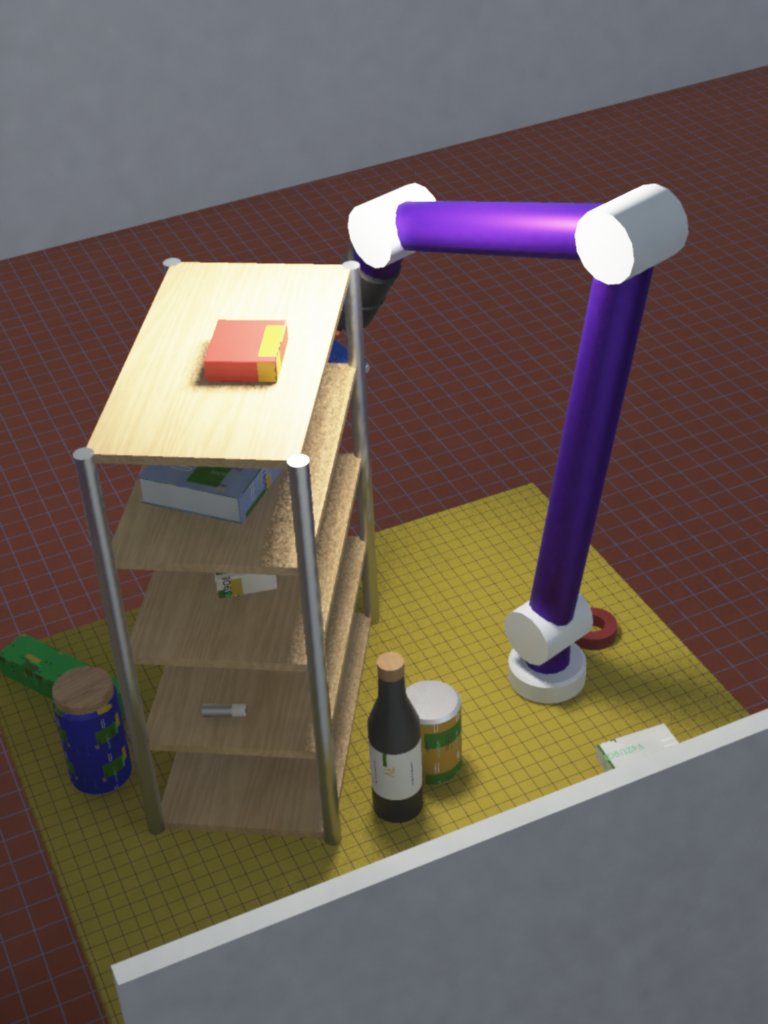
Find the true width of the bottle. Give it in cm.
6 centimetres
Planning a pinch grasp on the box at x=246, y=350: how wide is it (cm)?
8 centimetres
